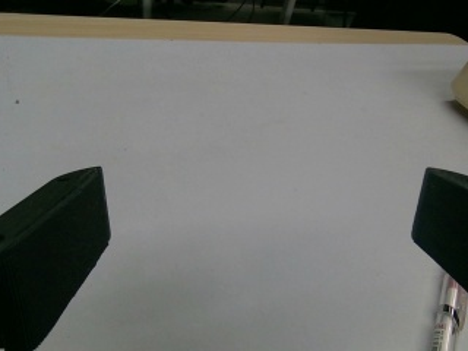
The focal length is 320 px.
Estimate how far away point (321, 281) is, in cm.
19.3
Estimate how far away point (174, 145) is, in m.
0.247
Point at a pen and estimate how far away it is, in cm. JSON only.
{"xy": [454, 296], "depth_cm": 20.3}
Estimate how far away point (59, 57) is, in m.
0.292
